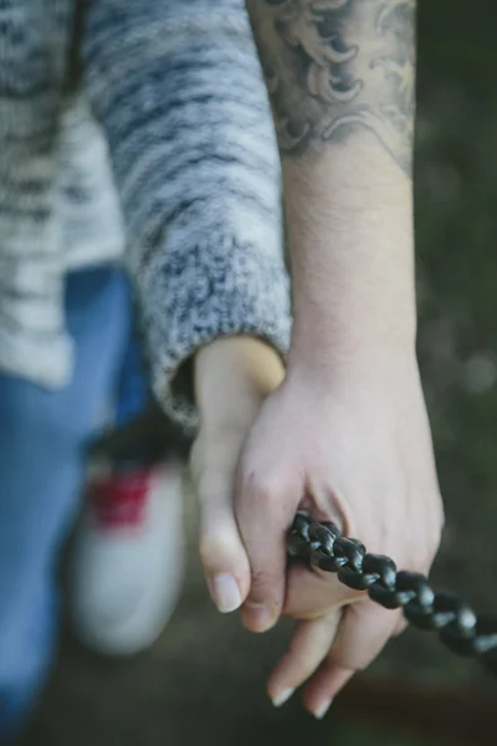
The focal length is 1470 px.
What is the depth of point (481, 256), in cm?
153.4
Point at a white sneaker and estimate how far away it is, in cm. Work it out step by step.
Pixel: (127, 558)
Endpoints: (109, 653), (147, 469)
Apparent size = sqrt((147 - 109)^2 + (653 - 469)^2) = 188 px
Real size ≈ 16.0 cm
Depth = focal length * real size / apparent size = 1470 * 16.0 / 188 = 125.1 cm
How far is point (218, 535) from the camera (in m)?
0.602
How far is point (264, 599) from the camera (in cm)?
61.9
